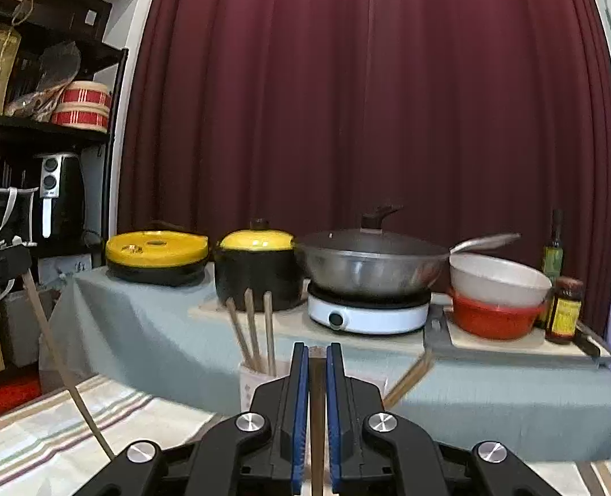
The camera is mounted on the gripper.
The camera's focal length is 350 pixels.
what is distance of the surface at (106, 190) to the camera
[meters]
1.125
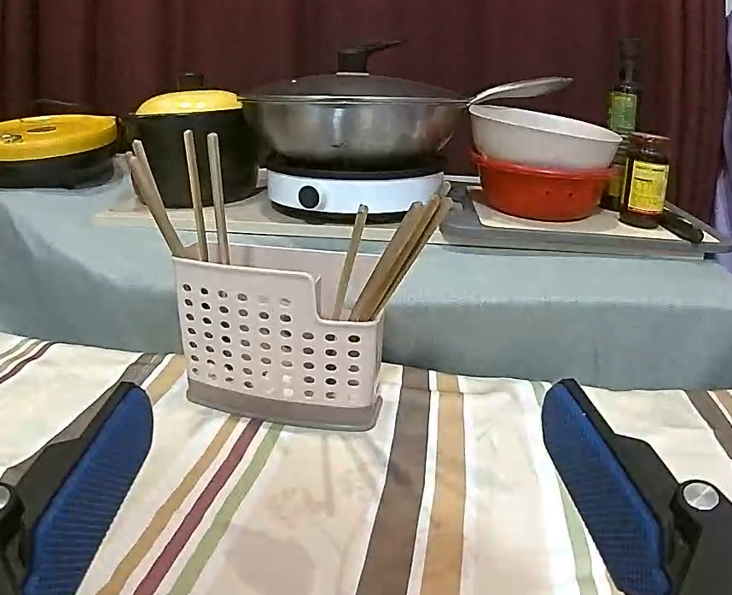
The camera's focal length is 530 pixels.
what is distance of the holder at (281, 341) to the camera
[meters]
0.444
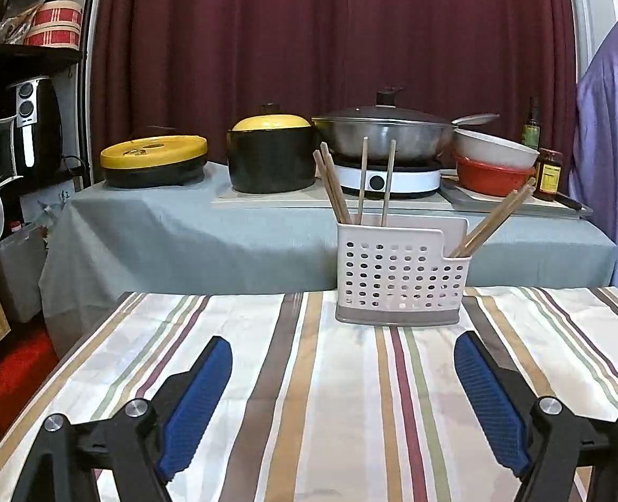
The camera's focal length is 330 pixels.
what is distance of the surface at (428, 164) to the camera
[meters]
0.643
